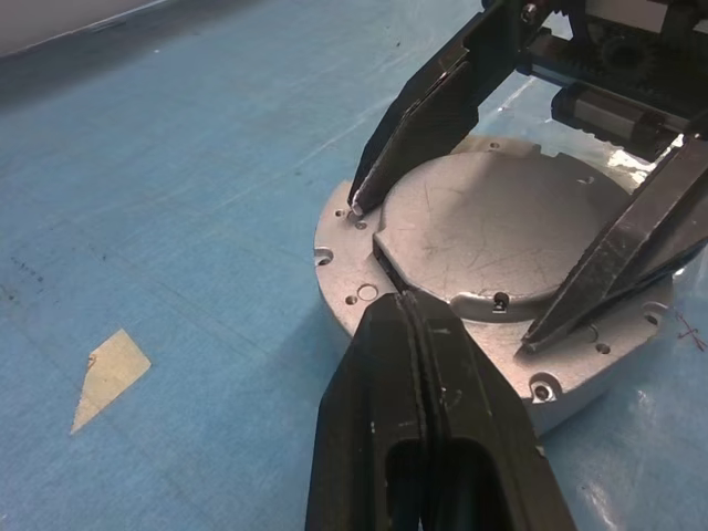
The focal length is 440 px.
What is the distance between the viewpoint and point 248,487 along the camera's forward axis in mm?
119

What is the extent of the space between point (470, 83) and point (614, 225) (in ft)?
0.211

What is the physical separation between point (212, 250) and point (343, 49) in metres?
0.229

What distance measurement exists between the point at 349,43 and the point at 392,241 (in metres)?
0.289

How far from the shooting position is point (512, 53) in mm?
131

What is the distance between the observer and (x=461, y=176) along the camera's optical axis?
0.125 meters

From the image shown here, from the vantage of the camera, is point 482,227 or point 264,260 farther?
point 264,260

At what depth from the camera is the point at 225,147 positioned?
0.249 metres

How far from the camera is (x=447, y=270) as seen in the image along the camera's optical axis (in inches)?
4.13

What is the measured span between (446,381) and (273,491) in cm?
7.6

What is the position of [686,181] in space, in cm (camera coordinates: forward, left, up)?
(8.5, -6.7, 1.8)

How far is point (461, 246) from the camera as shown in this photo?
0.358 ft

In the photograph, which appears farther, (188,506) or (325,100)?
(325,100)

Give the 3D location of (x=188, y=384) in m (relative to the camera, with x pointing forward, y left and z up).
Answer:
(0.143, 0.054, -0.038)

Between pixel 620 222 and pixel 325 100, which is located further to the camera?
pixel 325 100

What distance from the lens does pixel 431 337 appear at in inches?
3.05

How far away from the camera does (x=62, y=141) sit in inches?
11.03

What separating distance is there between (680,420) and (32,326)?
0.729ft

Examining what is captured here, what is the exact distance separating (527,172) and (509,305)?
0.050m

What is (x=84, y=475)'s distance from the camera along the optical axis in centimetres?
12.5

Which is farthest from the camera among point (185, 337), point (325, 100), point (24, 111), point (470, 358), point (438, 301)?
point (24, 111)

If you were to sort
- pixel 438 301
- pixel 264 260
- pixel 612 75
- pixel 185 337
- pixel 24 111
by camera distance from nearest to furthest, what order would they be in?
pixel 438 301 < pixel 612 75 < pixel 185 337 < pixel 264 260 < pixel 24 111

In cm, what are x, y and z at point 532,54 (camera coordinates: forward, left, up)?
(12.9, -5.4, 6.5)
